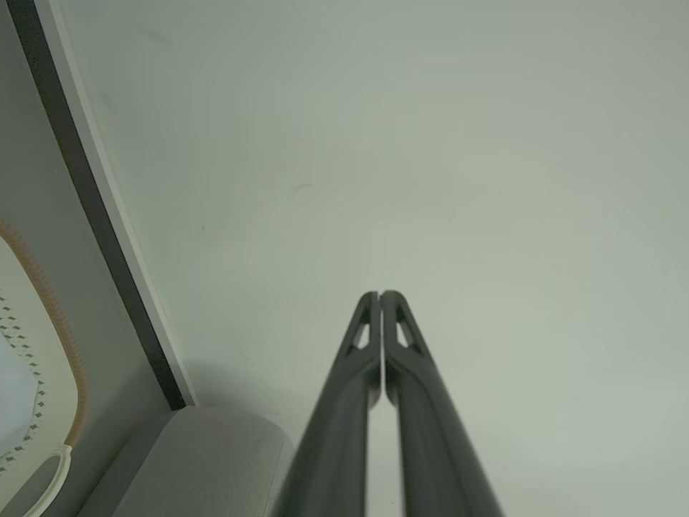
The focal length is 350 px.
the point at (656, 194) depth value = 513 millimetres
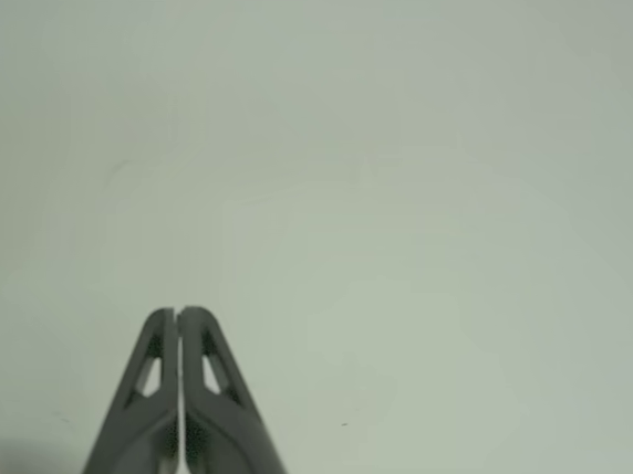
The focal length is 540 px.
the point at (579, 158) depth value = 637 millimetres
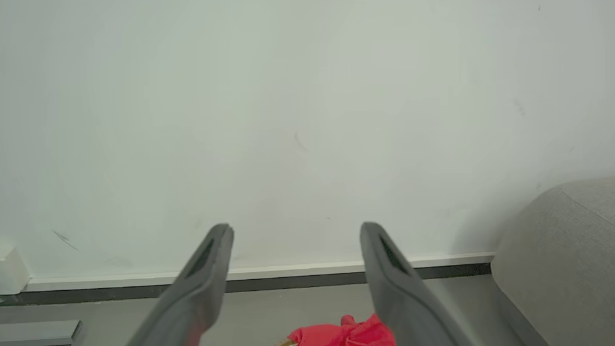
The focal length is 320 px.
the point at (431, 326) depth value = 67 millimetres
